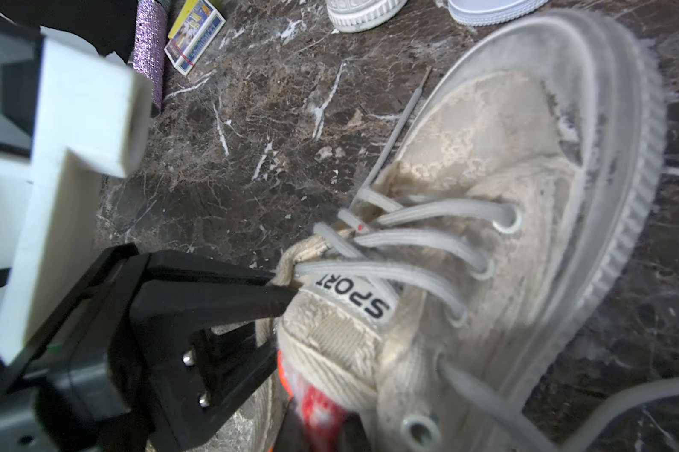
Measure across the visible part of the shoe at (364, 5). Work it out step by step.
True span ≈ 6.4 cm
Edge pixels: (326, 5), (403, 5)
Span in pixels = 403 − 326 = 77 px
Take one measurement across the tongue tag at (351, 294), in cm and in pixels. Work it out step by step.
True span ≈ 1.1 cm
Edge pixels: (344, 307), (360, 278)
Span in pixels = √((360 − 344)² + (307 − 278)²) = 33 px
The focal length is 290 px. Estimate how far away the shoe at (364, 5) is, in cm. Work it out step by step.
Depth = focal length × true span / span in pixels = 290 × 6.4 / 77 = 24.1 cm
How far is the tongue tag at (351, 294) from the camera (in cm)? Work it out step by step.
Depth = focal length × true span / span in pixels = 290 × 1.1 / 33 = 9.7 cm
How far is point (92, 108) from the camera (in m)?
0.079
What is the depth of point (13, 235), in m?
0.093
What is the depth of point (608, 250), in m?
0.082
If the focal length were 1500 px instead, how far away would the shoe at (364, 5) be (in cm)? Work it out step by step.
Depth = focal length × true span / span in pixels = 1500 × 6.4 / 77 = 124.7 cm
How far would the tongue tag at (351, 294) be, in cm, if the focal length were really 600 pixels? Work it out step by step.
Depth = focal length × true span / span in pixels = 600 × 1.1 / 33 = 20.0 cm
